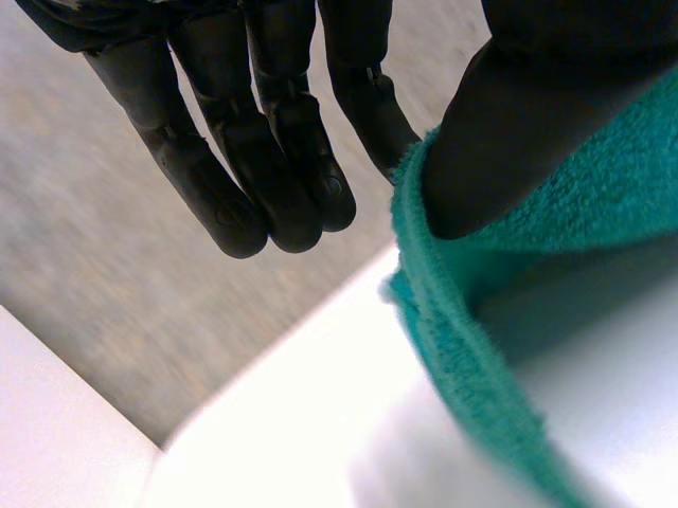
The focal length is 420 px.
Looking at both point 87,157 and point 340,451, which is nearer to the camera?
point 340,451

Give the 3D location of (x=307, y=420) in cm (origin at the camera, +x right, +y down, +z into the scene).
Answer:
(-2.7, 13.7, 34.8)

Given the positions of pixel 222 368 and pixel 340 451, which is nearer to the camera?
pixel 340 451

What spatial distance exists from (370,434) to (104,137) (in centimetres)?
46.0

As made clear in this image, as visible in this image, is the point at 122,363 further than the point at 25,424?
Yes

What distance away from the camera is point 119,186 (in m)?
0.51

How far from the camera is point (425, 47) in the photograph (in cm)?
57.3

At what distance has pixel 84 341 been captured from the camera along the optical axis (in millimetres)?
526

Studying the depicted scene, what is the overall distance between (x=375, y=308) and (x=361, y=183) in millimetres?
204

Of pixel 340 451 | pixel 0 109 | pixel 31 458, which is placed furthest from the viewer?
pixel 0 109

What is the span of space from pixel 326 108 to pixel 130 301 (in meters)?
0.36

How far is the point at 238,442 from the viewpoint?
0.40 metres

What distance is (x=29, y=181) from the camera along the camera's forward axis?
0.49 m

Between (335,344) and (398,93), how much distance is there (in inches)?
14.10

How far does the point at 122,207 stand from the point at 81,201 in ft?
0.15

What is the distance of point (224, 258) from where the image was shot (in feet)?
1.80

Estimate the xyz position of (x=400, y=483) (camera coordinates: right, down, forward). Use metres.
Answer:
(0.033, 0.124, 0.226)

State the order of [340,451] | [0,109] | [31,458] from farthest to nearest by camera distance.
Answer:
[0,109] > [31,458] > [340,451]

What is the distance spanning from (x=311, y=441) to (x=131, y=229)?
0.36 m

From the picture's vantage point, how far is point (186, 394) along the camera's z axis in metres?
0.56

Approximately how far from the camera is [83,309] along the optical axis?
1.709 feet

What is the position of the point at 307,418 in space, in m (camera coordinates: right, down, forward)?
(-0.027, 0.136, 0.350)

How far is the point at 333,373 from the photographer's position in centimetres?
38.9
